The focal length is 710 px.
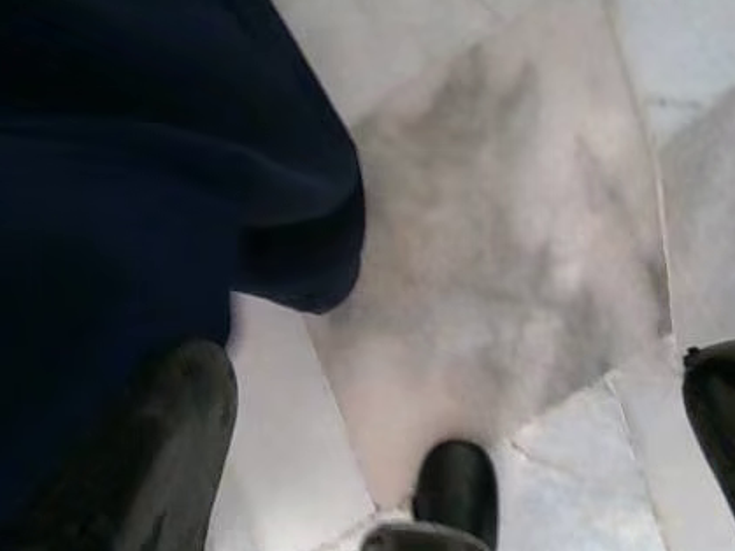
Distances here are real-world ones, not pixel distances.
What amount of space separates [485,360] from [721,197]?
237 millimetres

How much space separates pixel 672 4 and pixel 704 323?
273mm

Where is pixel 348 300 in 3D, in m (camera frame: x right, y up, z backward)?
(-0.017, -0.023, -0.633)

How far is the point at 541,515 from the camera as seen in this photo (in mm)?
590

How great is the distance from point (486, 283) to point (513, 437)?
0.13 meters

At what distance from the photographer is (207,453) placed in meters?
0.09

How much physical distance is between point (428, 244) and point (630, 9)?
10.45 inches

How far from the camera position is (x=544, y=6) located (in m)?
0.64

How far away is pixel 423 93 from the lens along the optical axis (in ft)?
2.11

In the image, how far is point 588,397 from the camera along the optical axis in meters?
0.59

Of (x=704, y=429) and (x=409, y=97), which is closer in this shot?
(x=704, y=429)

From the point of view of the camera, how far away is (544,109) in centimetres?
62.5

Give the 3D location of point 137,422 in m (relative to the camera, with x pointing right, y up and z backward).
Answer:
(-0.024, -0.015, -0.072)

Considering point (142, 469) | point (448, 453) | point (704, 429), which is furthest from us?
point (448, 453)

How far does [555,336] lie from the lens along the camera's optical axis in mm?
603

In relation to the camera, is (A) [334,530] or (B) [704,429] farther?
(A) [334,530]

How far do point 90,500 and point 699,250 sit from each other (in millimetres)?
611

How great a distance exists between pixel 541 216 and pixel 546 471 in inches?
8.53

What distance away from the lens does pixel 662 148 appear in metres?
0.61

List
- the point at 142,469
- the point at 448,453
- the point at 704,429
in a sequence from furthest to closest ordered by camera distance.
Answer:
the point at 448,453 → the point at 704,429 → the point at 142,469

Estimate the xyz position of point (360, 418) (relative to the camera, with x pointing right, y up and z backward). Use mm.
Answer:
(-6, -127, -622)

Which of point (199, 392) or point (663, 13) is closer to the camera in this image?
point (199, 392)

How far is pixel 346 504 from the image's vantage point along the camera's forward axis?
0.62 metres
